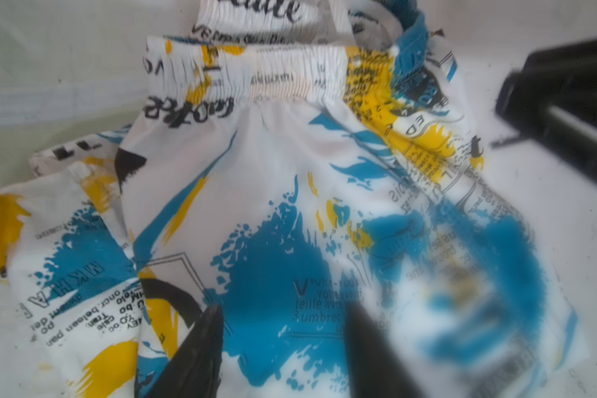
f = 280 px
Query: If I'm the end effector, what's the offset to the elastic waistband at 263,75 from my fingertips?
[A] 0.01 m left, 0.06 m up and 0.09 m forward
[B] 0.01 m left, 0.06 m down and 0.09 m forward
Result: A
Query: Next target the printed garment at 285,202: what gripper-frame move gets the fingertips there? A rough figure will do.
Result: 0.00 m right, 0.01 m up and 0.05 m forward
